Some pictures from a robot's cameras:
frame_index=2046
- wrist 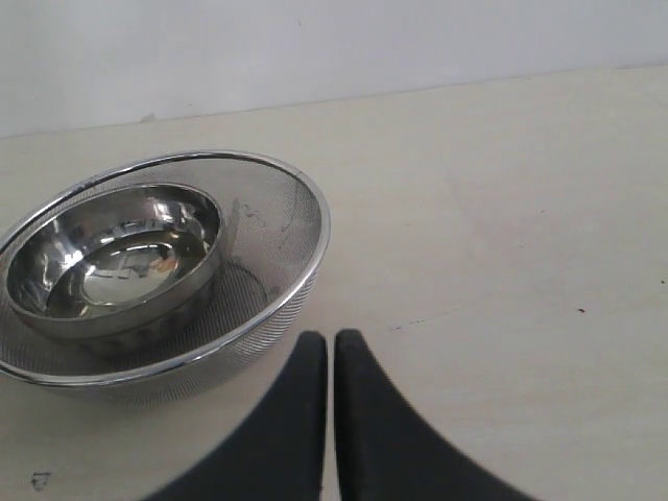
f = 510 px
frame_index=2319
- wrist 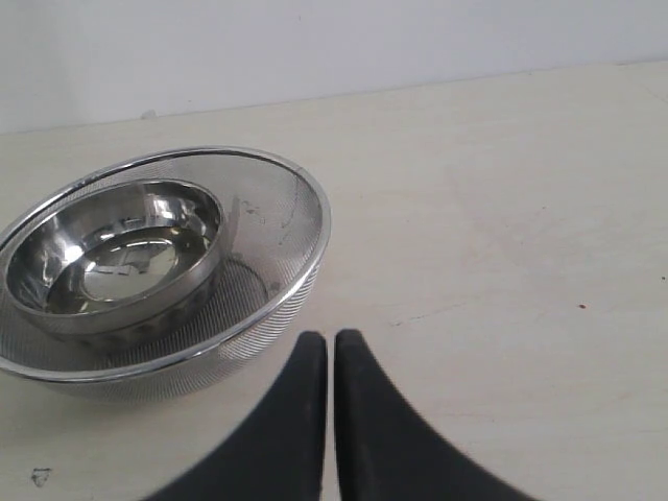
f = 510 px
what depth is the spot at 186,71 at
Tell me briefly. I'd say 644 mm.
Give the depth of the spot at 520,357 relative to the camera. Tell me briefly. The depth is 316 mm.
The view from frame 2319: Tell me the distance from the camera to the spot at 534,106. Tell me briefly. 592 mm or so.
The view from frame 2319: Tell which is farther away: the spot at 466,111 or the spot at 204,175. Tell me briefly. I think the spot at 466,111.
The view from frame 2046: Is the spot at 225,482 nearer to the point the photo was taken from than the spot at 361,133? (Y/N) Y
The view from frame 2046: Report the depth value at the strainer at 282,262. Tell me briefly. Approximately 390 mm.
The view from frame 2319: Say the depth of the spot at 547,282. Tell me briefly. About 365 mm from the camera.
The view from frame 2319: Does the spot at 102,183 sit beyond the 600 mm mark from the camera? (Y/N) N
